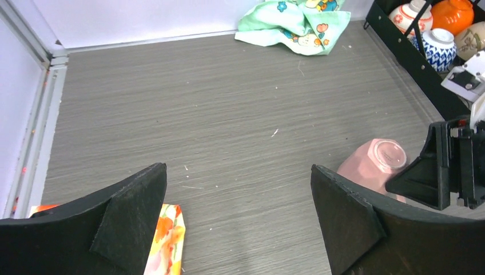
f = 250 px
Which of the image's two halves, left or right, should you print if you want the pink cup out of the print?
Left

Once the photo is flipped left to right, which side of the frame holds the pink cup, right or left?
Left

